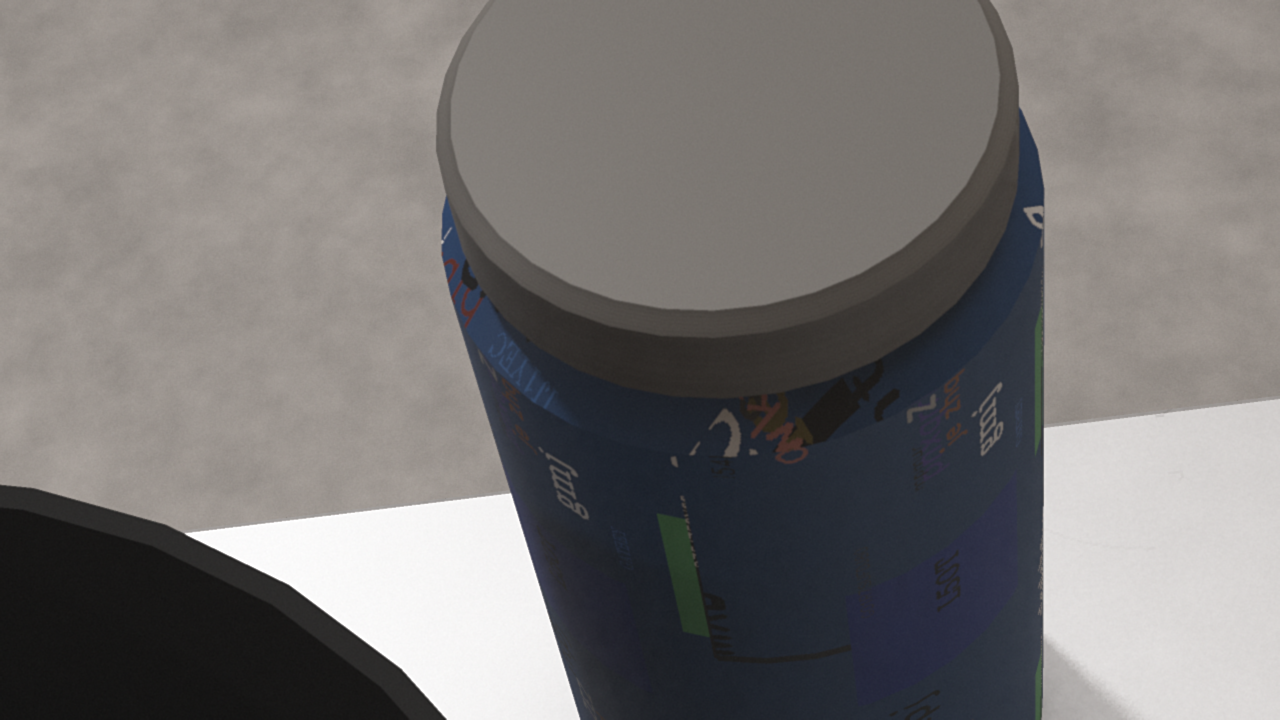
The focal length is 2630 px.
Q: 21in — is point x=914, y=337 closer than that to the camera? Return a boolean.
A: True
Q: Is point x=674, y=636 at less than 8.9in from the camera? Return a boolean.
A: False
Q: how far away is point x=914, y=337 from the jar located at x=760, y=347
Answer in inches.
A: About 0.8in
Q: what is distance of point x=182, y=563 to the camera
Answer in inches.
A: About 11.6in
